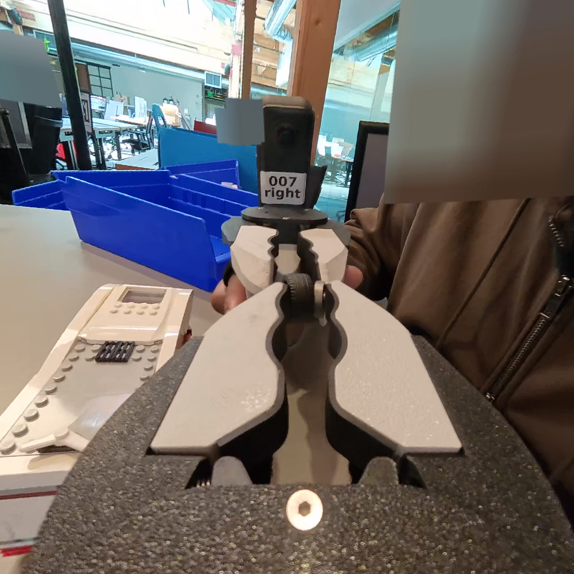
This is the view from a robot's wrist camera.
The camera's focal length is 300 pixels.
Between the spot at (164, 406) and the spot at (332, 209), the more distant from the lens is the spot at (332, 209).
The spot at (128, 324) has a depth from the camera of 20 centimetres.
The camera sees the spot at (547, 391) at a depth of 21 centimetres.
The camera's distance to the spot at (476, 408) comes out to 7 centimetres.
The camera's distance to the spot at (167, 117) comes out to 517 centimetres.
